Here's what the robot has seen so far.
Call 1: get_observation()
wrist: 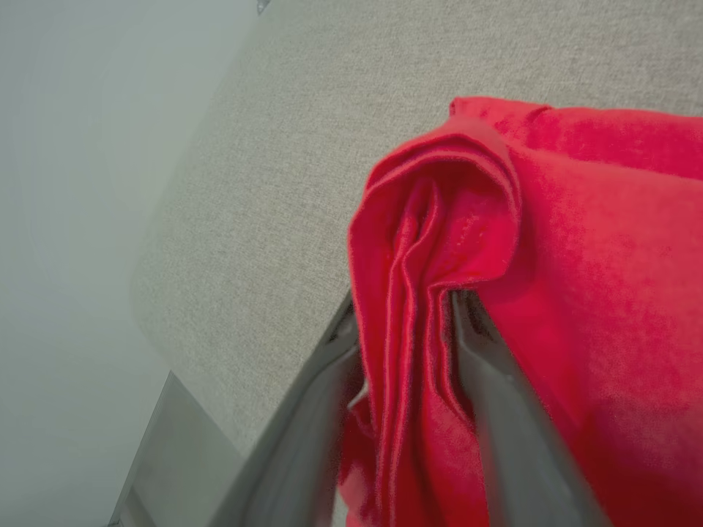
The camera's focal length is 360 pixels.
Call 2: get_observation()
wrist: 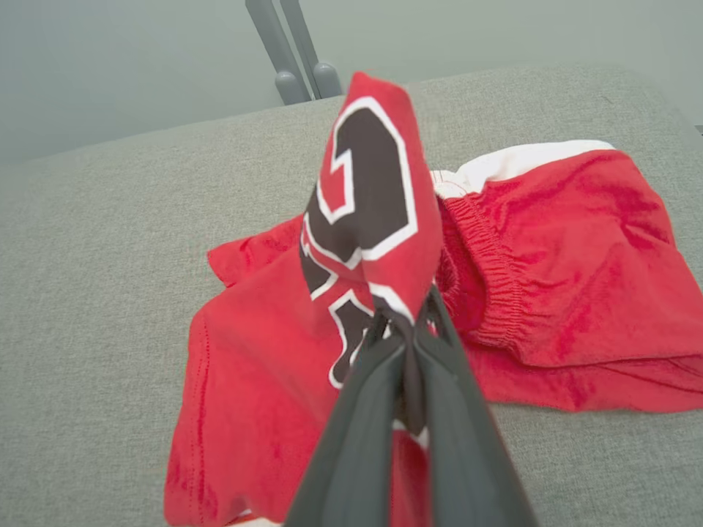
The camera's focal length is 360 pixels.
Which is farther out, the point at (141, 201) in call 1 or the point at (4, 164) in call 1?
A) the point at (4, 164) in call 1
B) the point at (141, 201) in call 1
B

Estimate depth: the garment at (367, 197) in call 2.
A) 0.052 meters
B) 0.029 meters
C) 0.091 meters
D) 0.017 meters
C

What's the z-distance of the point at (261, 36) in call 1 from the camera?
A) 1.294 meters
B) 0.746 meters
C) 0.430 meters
C

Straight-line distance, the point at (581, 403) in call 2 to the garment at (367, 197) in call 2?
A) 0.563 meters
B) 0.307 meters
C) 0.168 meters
C

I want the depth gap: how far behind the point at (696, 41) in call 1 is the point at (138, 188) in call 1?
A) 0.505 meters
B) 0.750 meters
A

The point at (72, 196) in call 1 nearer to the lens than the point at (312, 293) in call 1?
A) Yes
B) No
B

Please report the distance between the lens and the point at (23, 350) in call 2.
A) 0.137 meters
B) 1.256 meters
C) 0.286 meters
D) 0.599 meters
C

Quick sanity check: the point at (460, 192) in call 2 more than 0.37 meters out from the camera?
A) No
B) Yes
A

